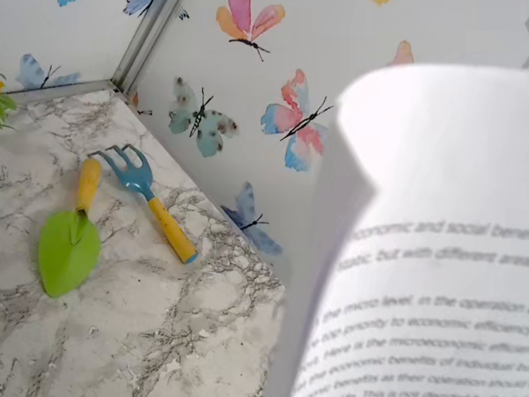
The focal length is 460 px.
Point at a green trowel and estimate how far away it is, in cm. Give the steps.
Pixel: (69, 235)
Edges: (43, 227), (96, 228)
Size in pixels = sqrt((96 - 43)^2 + (228 - 227)^2) = 53 px
Physical size: about 6.1 cm
Depth = focal length * physical size / size in pixels = 460 * 6.1 / 53 = 52.9 cm
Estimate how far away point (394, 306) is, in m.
0.090
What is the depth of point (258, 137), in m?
0.821
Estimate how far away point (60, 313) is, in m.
0.506
